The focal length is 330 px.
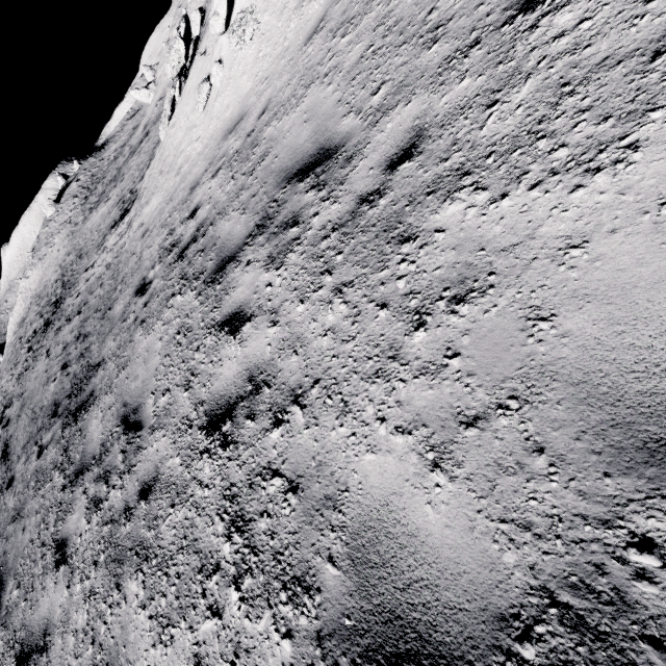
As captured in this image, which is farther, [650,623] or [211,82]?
[211,82]

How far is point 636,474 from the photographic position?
1181mm

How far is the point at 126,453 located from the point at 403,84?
520 centimetres

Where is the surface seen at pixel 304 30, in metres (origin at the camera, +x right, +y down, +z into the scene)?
(-0.47, -4.99, 5.49)

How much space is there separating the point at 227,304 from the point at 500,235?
298 cm

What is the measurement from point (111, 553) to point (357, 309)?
12.3 feet

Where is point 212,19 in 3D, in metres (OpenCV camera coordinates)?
(-2.66, -6.93, 7.36)

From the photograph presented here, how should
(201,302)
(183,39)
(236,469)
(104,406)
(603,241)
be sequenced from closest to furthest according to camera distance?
(603,241) → (236,469) → (201,302) → (104,406) → (183,39)

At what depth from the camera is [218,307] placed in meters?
4.04

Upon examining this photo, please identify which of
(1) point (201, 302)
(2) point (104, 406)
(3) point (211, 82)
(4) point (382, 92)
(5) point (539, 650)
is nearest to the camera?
(5) point (539, 650)

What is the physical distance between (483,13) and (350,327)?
8.63ft

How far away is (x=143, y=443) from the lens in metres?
4.07

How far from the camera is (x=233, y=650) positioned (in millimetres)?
2041

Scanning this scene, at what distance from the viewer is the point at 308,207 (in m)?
3.43

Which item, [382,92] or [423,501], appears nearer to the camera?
[423,501]

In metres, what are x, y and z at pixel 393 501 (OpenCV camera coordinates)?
(0.32, 0.87, 1.73)

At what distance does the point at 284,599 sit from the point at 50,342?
1887 centimetres

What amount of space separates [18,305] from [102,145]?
115ft

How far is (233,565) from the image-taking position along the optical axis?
2312 millimetres

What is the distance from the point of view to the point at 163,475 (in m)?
3.45

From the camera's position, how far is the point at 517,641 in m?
1.23

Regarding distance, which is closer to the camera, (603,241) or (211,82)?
(603,241)

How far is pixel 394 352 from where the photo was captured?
2062mm
